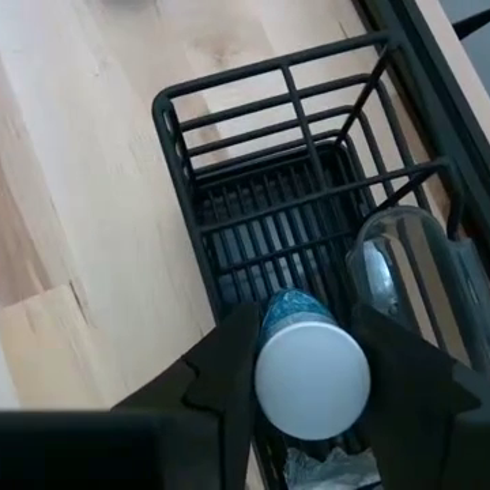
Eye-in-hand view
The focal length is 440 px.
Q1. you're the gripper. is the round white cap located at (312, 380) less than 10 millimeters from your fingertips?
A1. No.

